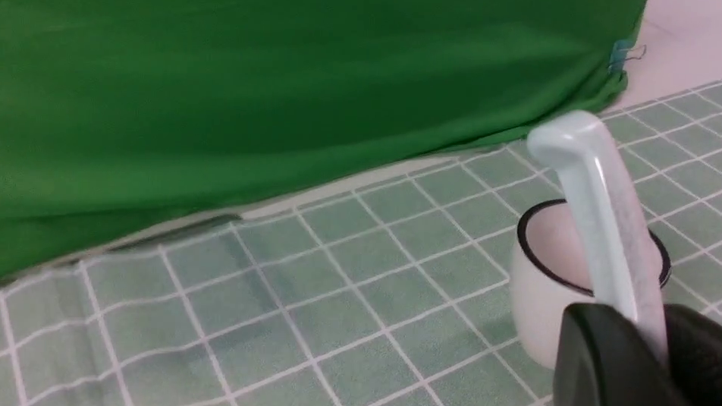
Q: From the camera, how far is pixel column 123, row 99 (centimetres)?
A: 40.1 centimetres.
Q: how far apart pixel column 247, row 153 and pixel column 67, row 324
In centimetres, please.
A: 15.7 centimetres.
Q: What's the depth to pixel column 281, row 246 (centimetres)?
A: 45.1 centimetres.
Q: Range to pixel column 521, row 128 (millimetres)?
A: 582 millimetres.
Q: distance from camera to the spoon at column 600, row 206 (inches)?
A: 4.2 inches.
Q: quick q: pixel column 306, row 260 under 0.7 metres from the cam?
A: Yep.
